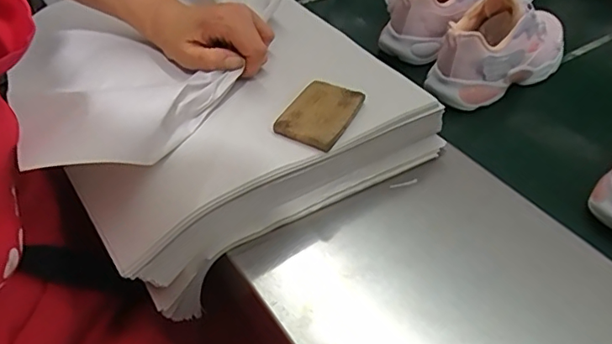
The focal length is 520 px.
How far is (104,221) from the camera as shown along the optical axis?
0.372 m

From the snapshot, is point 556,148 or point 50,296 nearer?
point 50,296

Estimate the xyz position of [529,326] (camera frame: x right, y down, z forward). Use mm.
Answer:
(210, 146, 487)

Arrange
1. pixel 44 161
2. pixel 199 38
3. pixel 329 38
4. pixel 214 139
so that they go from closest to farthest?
pixel 44 161 → pixel 214 139 → pixel 199 38 → pixel 329 38

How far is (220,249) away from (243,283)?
30mm

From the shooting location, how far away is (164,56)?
0.480m

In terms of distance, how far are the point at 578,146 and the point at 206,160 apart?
56.8cm

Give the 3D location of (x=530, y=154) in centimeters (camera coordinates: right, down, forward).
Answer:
(32.1, -2.5, 74.4)

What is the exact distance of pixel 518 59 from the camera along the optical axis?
56.6 centimetres

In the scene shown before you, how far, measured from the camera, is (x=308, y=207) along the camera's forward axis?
414 millimetres

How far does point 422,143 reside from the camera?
0.462 m

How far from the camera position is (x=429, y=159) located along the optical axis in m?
0.467

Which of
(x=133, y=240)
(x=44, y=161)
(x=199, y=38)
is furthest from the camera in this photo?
(x=199, y=38)

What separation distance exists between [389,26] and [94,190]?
16.10 inches

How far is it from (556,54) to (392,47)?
0.193m

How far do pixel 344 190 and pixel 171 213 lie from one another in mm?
144

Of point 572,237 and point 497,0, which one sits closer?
point 572,237

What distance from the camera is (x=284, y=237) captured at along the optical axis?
40.2 cm

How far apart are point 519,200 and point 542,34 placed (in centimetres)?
26.2

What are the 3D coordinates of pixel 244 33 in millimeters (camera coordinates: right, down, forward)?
(-53, -119, 442)

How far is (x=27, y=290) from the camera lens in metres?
0.370

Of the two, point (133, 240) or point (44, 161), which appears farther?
point (133, 240)

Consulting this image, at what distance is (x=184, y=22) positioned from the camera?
17.79 inches
